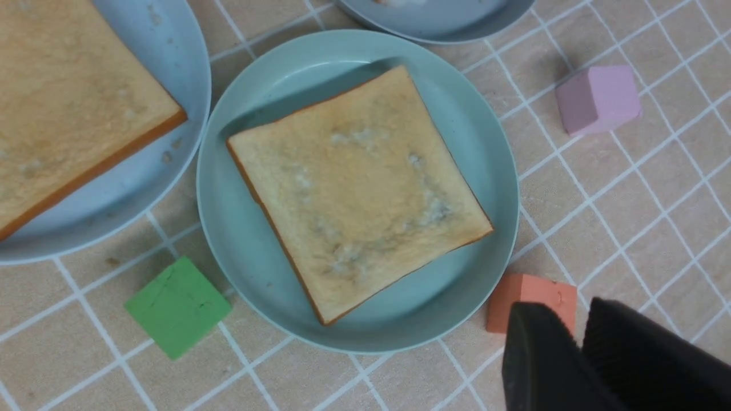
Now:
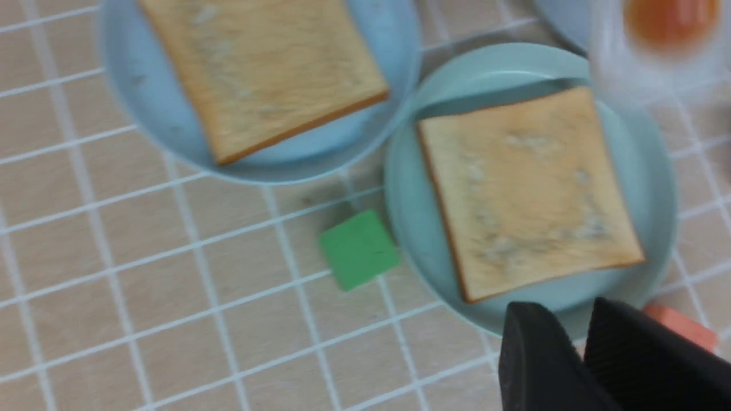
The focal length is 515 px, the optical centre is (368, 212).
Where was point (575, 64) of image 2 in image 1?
[388, 44]
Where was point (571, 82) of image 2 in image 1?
[388, 63]
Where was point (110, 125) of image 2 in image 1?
out of view
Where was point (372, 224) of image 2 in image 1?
[189, 272]
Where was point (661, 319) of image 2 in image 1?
[522, 290]
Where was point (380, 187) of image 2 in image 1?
[197, 224]
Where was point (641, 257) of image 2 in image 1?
[489, 228]
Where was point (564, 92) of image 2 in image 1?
[383, 75]
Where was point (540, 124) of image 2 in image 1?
[361, 115]
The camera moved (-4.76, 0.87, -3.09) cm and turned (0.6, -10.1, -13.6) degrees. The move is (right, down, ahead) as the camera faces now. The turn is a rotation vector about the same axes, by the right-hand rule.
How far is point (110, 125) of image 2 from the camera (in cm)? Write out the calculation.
In image 1: out of view, so can't triangulate
Depth by eye ≈ 30.8 cm
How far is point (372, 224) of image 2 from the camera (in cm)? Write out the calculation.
In image 1: (189, 272)
Lens distortion: small
With the camera's turn undone = (189, 272) rotated by (-0.6, 10.1, 13.6) degrees = (276, 243)
Disparity in x = 276 - 372 = -96 px
Pixels from centre = 276 - 368 = -92 px
Depth = (focal length * move right - pixels from centre * move ahead) / disparity = (515 * (-4.76) - (-92) * (-3.09)) / (-96) = (-2451.4 - 284.28) / (-96) = -2735.68 / (-96) = 28.5 cm
